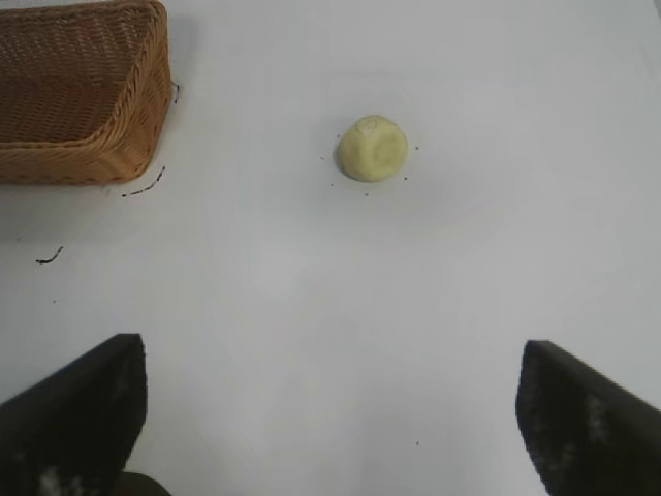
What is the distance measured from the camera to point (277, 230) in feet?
1.512

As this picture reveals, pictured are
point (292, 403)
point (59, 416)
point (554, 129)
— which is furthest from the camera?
point (554, 129)

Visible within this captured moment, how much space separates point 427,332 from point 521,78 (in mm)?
287

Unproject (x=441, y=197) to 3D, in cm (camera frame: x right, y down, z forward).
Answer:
(9.4, -3.4, 46.0)

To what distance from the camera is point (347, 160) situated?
0.472 metres

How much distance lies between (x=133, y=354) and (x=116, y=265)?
377mm

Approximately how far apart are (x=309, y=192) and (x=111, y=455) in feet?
1.262

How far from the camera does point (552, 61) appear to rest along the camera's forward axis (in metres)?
0.536

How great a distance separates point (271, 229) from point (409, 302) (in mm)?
137

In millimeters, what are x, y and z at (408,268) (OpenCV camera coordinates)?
(60, 26, 428)

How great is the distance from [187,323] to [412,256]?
0.189 metres

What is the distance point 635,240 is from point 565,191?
0.066 metres

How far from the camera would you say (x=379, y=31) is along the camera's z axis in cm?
59.0

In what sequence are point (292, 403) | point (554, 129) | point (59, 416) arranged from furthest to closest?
1. point (554, 129)
2. point (292, 403)
3. point (59, 416)

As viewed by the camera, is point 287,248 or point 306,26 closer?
point 287,248

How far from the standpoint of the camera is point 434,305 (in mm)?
408

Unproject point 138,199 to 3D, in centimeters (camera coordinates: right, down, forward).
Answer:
(-18.2, -3.4, 49.7)

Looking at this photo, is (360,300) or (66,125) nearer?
(360,300)

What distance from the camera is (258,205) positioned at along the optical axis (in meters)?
0.478

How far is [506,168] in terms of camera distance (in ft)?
1.542

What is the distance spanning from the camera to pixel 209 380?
0.396 meters

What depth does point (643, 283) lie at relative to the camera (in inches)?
15.75

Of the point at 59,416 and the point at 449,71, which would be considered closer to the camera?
the point at 59,416
